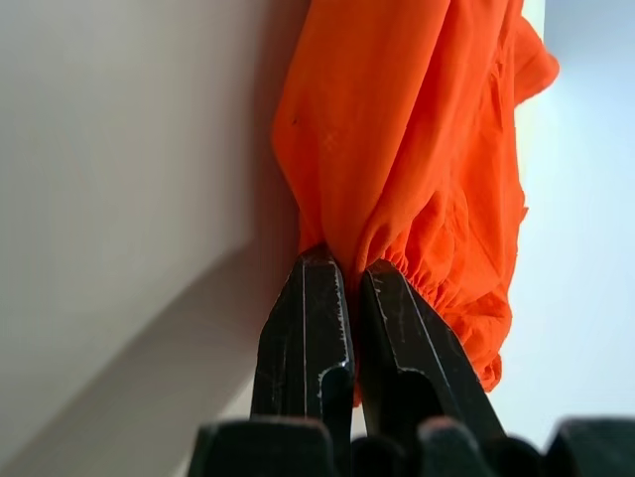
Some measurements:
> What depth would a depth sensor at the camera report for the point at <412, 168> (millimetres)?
81 mm
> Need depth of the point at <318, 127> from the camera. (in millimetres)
81 mm
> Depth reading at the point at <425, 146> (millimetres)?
82 mm
